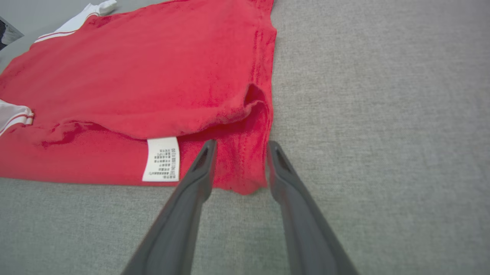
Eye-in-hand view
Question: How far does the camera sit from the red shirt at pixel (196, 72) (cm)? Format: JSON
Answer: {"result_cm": 17.1}

